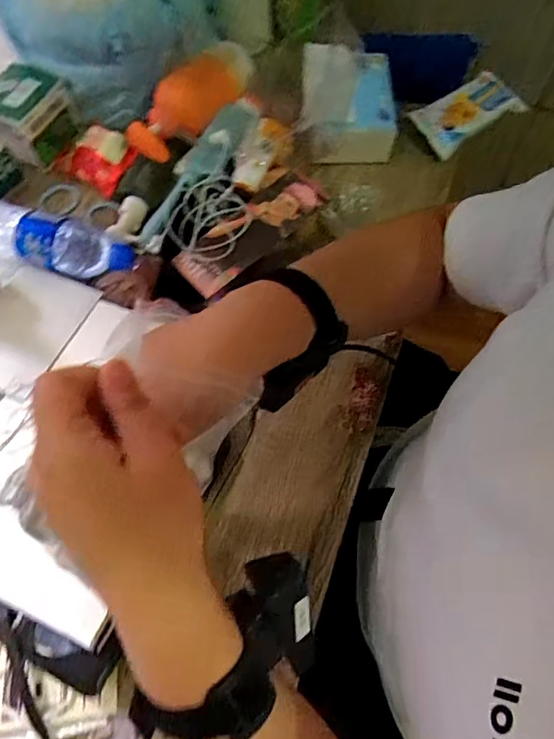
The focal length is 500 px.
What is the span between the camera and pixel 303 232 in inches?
21.67

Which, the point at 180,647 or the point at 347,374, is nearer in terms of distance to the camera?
the point at 180,647

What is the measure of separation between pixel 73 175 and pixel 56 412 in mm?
508

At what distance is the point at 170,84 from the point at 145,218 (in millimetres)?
161

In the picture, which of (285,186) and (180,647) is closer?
(180,647)

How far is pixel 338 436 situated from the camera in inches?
19.27

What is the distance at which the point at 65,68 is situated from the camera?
23.62 inches

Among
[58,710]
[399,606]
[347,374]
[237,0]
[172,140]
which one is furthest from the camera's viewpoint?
[237,0]

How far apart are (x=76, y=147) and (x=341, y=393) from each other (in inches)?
17.66

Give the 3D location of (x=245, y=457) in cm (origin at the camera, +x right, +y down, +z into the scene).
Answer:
(-3.1, 8.5, 48.4)

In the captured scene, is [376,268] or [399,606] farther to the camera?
[376,268]

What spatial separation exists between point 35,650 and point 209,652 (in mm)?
229

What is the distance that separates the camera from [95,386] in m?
0.242

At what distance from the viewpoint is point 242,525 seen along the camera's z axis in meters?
0.453

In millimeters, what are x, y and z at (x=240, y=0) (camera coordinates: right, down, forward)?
(-54, -541, 737)

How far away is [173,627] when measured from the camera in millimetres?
239

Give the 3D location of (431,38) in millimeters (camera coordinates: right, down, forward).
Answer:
(203, -434, 660)

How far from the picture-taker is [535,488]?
0.848 feet

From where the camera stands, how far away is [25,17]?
1.848ft

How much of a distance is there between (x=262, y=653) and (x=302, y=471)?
22.0 cm

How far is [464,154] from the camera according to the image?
63.9cm

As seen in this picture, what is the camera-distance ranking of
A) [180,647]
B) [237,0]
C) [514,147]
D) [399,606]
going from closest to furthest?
[180,647]
[399,606]
[514,147]
[237,0]

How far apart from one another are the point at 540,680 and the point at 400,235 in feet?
0.939
